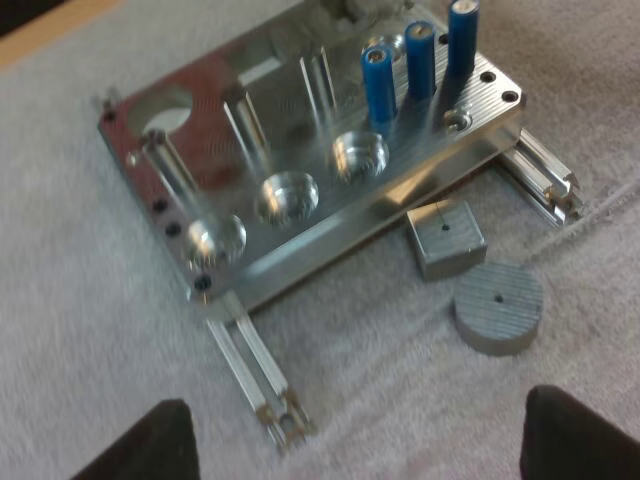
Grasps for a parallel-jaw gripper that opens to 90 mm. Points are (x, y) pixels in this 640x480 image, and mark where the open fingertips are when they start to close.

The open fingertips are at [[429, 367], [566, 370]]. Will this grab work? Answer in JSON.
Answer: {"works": false, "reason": "slips"}

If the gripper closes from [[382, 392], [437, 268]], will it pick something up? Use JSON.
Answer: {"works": false, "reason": "misses"}

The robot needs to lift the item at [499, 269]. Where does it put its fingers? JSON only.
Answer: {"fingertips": [[436, 304], [558, 324]]}

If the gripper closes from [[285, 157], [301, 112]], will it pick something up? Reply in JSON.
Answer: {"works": false, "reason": "misses"}

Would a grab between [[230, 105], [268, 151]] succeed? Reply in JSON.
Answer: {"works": true}

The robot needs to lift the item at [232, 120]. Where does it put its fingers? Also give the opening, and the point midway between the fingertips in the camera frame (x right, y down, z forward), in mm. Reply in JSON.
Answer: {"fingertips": [[219, 141], [275, 117]], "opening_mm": 40, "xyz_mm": [-55, -78, 392]}

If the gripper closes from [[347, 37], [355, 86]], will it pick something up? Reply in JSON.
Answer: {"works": false, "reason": "slips"}

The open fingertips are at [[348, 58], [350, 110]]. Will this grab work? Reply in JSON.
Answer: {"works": false, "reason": "slips"}

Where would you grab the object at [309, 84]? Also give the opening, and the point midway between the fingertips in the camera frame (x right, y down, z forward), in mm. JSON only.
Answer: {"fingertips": [[291, 113], [347, 63]], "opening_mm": 52, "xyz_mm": [-8, -106, 398]}

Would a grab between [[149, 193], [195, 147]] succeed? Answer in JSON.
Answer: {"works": true}

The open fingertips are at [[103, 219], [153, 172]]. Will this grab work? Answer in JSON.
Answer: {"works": false, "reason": "finger_hits_object"}

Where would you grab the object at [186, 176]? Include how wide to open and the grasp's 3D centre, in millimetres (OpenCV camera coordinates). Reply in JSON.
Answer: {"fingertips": [[145, 186], [198, 154]], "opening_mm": 39, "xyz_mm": [-101, -51, 383]}

